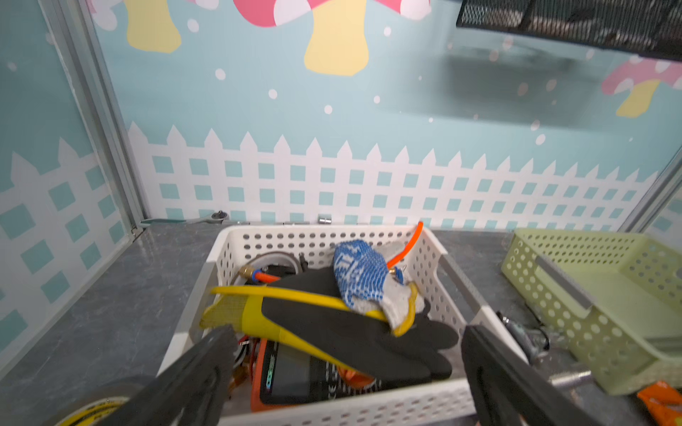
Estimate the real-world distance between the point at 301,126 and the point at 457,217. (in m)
Approximately 0.415m.
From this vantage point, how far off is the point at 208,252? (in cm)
Approximately 38.6cm.
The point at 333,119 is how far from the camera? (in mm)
Approximately 438mm.
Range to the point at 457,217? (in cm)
Approximately 57.9cm.
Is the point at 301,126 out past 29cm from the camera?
Yep.
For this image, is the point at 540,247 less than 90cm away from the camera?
Yep.
